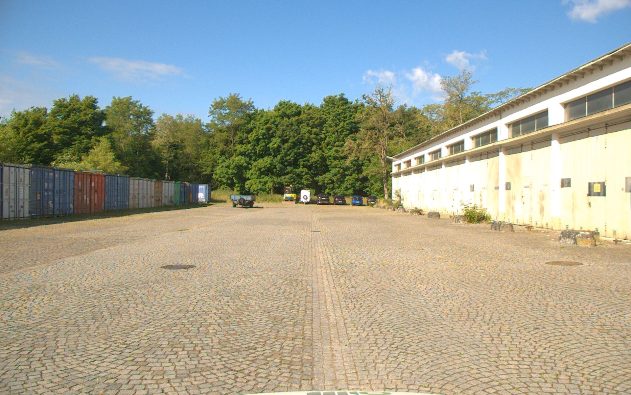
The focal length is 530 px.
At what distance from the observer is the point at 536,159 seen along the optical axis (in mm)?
23421

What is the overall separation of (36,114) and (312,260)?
248ft

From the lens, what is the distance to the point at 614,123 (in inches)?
683

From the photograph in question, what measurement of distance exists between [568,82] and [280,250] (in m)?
13.0

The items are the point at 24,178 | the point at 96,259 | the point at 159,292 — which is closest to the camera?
the point at 159,292

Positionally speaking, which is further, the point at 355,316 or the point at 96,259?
the point at 96,259

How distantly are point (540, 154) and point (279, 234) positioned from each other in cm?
1175

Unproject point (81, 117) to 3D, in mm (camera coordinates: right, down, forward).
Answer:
(-32502, -9866, 71917)

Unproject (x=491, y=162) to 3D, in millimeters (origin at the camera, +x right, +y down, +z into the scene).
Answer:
(9391, -1653, 29253)

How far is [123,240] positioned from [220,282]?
33.3 ft

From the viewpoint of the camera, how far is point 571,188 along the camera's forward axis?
20.3 meters

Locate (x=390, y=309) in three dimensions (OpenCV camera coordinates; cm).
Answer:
(94, 147, 715)

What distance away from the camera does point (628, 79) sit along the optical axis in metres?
16.5

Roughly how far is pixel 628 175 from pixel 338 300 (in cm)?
1298

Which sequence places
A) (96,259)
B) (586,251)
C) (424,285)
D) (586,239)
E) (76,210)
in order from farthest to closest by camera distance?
(76,210) → (586,239) → (586,251) → (96,259) → (424,285)

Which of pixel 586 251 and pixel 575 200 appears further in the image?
pixel 575 200

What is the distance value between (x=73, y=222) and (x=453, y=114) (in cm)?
5257

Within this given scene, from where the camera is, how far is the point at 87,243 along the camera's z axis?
1648 centimetres

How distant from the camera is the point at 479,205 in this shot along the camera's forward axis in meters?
31.2

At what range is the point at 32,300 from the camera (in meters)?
7.46

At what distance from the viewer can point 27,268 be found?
1103 cm

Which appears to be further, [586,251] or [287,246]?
[287,246]

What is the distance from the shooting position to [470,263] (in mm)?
11562
